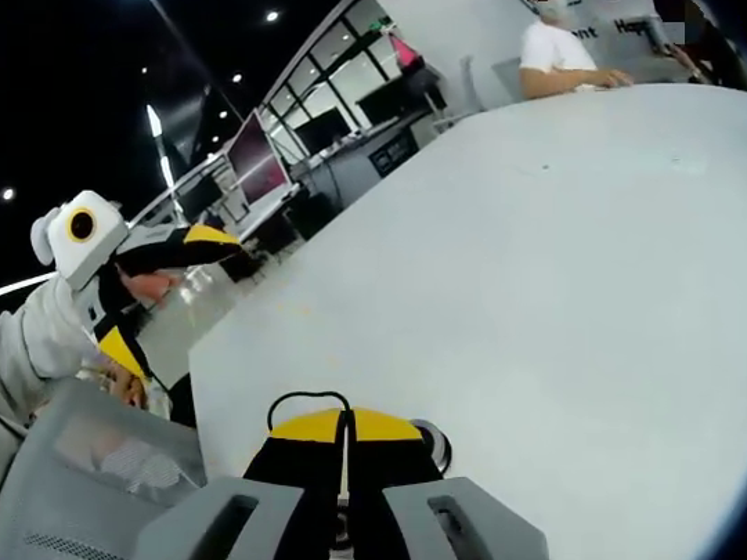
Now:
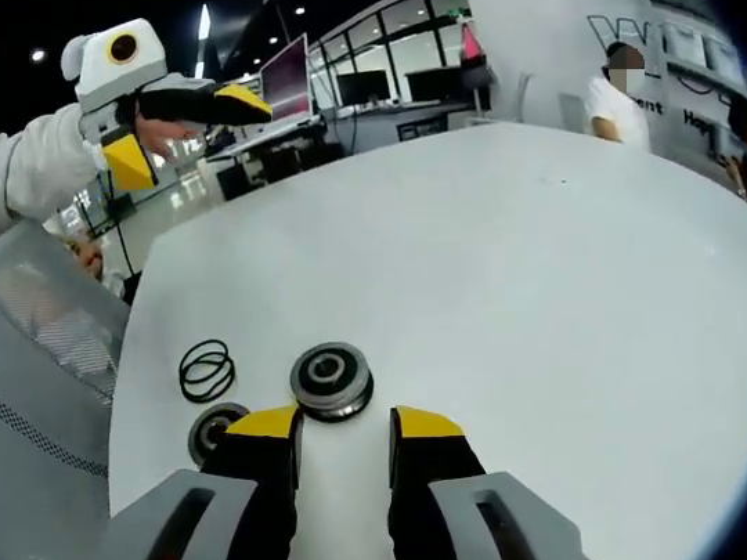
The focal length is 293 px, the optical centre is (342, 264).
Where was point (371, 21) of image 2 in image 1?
[305, 63]
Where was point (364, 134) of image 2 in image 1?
[342, 177]
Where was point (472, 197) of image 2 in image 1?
[466, 220]
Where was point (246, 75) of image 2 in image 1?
[210, 155]
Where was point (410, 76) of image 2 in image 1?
[361, 103]
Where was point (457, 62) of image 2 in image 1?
[397, 72]
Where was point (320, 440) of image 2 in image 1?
hidden
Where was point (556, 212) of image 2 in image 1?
[546, 205]
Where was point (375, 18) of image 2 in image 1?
[307, 59]
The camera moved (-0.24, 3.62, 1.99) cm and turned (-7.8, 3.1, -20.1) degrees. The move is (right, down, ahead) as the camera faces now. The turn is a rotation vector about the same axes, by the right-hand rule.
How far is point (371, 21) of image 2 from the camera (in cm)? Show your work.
Same point in image 1: (305, 63)
Lens distortion: too large to triangulate
Depth by eye ≈ 291.0 cm
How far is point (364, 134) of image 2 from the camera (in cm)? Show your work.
Same point in image 1: (342, 177)
Lens distortion: too large to triangulate
Depth by eye ≈ 207.7 cm
